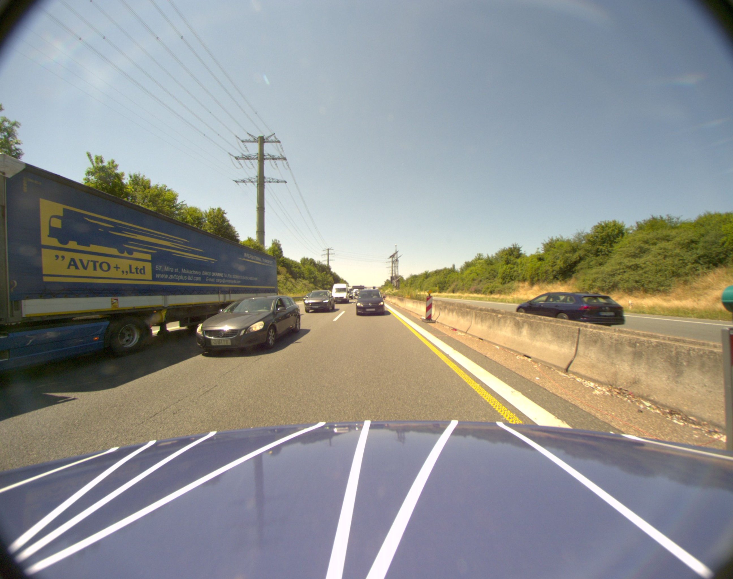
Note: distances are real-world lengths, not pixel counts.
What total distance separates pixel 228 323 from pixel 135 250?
3.34m

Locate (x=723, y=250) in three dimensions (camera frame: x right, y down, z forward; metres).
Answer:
(28.38, -3.30, 20.54)

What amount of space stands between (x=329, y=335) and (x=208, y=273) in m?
5.38

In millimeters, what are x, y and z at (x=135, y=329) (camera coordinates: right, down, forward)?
(-6200, 991, 6850)

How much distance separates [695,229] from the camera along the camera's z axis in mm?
25143

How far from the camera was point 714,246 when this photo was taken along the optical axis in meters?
20.8

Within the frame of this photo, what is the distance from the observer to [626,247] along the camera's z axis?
90.0ft

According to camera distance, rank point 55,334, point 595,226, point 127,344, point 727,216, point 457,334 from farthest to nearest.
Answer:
point 595,226 → point 727,216 → point 457,334 → point 127,344 → point 55,334

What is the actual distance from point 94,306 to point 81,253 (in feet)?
3.86

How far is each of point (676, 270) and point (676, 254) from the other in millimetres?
1750

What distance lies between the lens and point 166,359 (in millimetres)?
6727

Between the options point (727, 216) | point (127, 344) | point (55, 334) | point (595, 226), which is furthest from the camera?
point (595, 226)

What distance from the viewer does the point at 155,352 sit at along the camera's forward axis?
770 cm

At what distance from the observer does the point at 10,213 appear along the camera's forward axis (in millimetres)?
4492

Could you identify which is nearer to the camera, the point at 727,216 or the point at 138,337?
the point at 138,337

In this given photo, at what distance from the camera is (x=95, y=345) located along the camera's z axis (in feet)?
19.0

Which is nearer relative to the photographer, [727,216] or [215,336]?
[215,336]

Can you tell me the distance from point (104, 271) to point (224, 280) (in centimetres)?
509

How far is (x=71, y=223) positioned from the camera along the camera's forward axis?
17.9ft

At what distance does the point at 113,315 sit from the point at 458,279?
80.0 metres

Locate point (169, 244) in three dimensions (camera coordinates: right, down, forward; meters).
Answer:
(-6.27, -1.49, 8.14)

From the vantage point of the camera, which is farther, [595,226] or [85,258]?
[595,226]

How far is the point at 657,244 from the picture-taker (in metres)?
25.0
